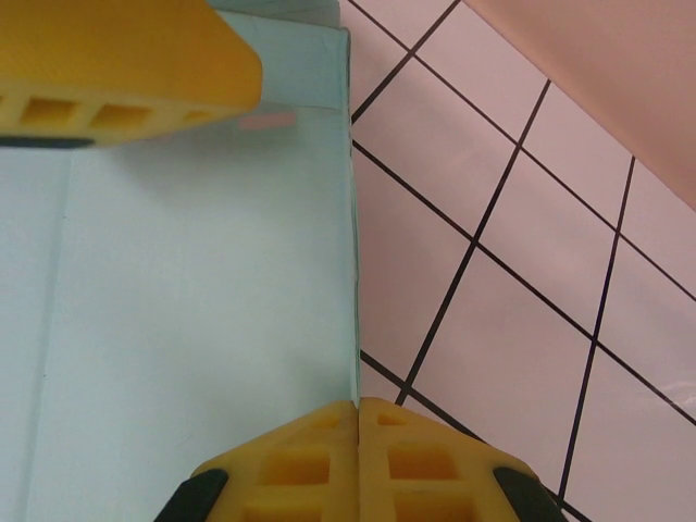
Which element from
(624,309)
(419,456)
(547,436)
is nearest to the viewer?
(419,456)

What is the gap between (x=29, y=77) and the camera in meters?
0.062

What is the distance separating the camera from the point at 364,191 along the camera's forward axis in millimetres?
233

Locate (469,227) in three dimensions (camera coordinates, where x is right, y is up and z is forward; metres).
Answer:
(0.072, 0.022, 0.255)

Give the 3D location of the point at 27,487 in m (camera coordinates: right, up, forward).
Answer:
(-0.103, -0.071, 0.137)

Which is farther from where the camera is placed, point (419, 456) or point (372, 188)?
point (372, 188)

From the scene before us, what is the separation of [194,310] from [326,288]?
48 millimetres

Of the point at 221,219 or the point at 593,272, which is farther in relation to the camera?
the point at 593,272

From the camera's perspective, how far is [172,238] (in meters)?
0.158

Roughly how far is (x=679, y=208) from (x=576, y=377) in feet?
0.739

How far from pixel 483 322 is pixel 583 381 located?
0.075 metres

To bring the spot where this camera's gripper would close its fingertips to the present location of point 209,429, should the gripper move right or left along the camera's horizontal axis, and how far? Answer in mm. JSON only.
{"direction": "left", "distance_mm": 48}

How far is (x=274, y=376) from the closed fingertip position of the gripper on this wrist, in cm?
5.7

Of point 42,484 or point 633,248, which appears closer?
point 42,484

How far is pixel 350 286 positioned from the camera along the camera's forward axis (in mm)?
146

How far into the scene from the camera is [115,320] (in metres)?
0.153

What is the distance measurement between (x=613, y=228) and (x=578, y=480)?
185mm

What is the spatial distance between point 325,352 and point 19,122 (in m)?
0.101

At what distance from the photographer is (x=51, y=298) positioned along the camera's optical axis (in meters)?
0.155

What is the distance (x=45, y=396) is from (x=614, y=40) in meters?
0.437

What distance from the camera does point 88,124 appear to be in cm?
8.1

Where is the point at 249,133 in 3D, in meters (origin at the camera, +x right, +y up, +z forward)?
(-0.037, 0.050, 0.161)

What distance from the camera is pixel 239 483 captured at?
61 millimetres

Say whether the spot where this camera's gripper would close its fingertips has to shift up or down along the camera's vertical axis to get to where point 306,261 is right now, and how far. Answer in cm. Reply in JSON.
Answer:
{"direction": "up", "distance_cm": 3.6}

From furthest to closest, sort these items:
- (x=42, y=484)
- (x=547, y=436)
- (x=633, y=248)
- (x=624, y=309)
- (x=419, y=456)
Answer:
(x=633, y=248)
(x=624, y=309)
(x=547, y=436)
(x=42, y=484)
(x=419, y=456)

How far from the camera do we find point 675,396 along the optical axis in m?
0.277

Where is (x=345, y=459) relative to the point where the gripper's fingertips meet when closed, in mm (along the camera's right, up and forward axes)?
(-2, 4, -27)
